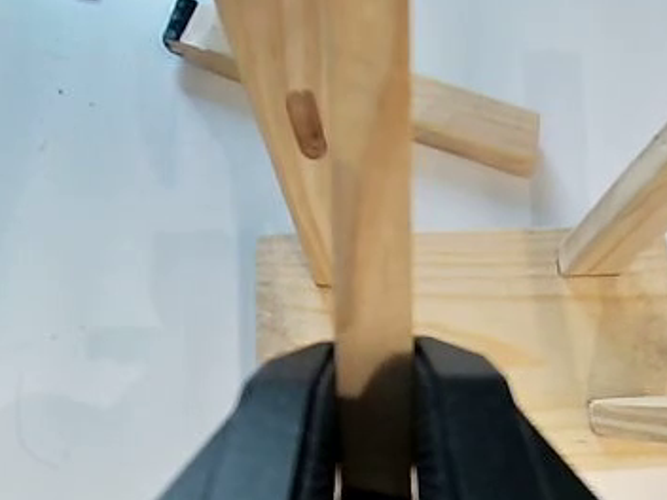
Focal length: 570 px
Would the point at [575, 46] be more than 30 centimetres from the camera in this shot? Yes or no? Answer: yes
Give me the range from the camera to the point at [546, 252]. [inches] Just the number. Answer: 12.6
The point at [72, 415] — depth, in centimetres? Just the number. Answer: 29.0
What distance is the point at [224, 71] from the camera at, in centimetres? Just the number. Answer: 37.9
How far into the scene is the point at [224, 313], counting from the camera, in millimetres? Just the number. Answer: 319
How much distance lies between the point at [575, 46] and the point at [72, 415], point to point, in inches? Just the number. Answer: 15.6
